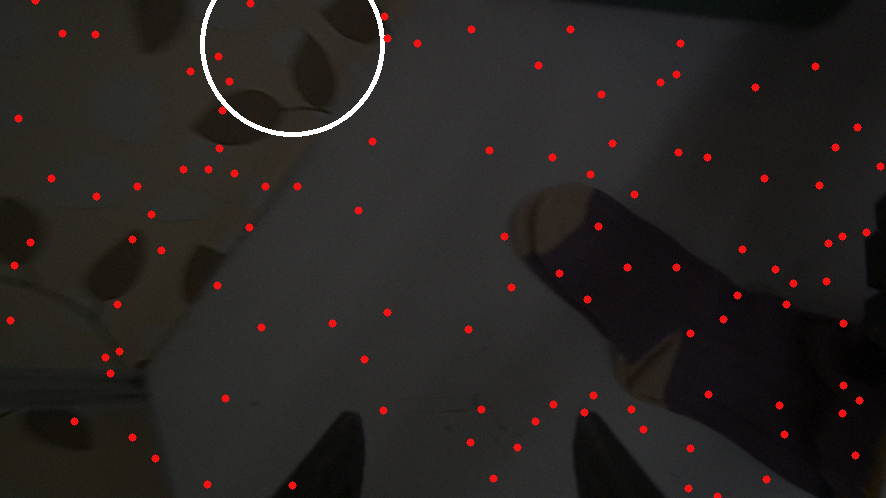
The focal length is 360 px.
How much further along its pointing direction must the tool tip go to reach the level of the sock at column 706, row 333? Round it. About 13 cm
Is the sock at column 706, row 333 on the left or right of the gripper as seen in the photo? Right
